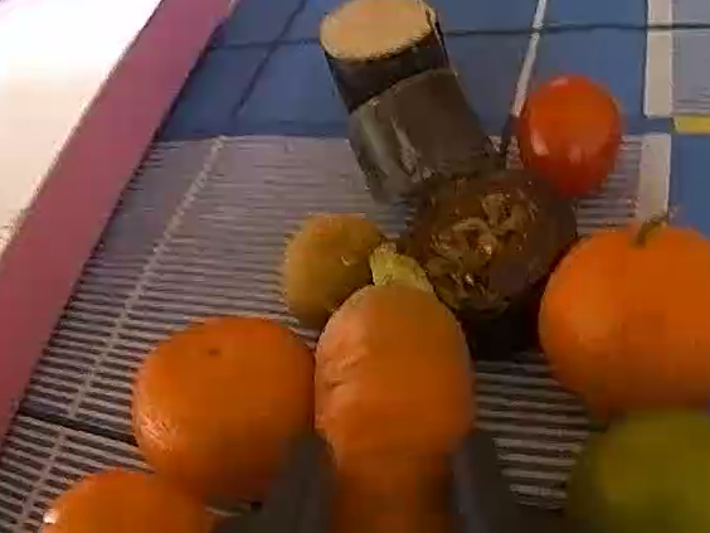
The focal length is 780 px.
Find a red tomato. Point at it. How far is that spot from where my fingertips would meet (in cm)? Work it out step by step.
Where the fingertips would meet: at (395, 456), depth: about 12.9 cm
Red tomato: at (568, 131), depth: about 17.4 cm
Forward = object depth - fingertip depth = 17.4 - 12.9 = 4.5 cm
Right of the fingertips: about 4.0 cm
Down from the fingertips: about -6.2 cm
Total distance = sqrt(forward^2 + right^2 + down^2) = sqrt(4.5^2 + 4.0^2 + (-6.2)^2) = 8.6 cm
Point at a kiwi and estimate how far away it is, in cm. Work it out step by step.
Position in the image: (330, 263)
Edges: (285, 302), (368, 220)
Apparent span = sqrt((368 - 285)^2 + (302 - 220)^2) = 117 px
Actual span: about 2.6 cm
Depth = focal length * actual span / apparent span = 780 * 2.6 / 117 = 17.3 cm
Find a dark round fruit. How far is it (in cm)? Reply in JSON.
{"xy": [490, 247], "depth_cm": 15.7}
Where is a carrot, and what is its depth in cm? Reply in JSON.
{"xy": [392, 499], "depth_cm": 11.5}
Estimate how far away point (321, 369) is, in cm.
13.6
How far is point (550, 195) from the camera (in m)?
0.161
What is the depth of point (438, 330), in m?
0.137
